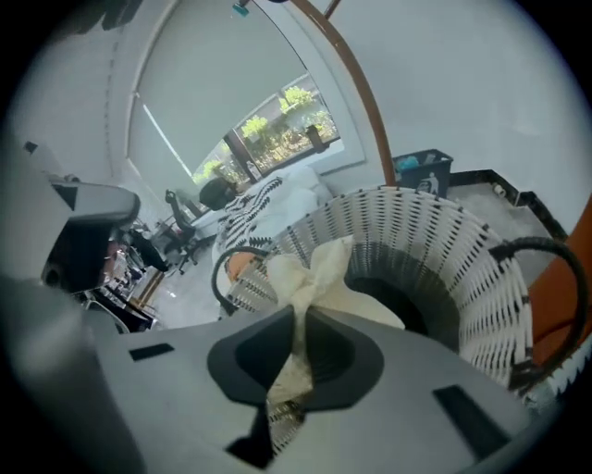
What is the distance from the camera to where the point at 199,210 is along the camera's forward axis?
217.9 centimetres

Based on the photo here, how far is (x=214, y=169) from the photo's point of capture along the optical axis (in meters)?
1.376

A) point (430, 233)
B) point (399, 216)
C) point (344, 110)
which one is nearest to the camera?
point (430, 233)

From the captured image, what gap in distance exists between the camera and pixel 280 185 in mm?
635

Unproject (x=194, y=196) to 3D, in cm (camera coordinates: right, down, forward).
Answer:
(-154.5, -60.3, 172.4)

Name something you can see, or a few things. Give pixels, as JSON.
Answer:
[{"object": "basket", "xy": [444, 242]}, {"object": "cloth", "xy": [319, 273]}]

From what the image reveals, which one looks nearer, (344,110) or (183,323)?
(344,110)

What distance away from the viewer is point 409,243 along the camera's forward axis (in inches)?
9.55

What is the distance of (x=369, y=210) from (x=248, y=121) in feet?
4.294

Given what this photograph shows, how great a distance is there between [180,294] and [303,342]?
1949 mm

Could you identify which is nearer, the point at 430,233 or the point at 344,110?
the point at 430,233

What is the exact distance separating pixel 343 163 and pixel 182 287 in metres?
2.168

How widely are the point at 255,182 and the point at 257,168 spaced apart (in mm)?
147

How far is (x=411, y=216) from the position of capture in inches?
8.53

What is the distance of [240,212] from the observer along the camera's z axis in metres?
0.878

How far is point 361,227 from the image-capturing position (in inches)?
12.34

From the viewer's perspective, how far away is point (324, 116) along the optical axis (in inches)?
31.99

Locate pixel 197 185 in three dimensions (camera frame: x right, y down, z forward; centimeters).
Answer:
(-137.8, -70.2, 156.9)
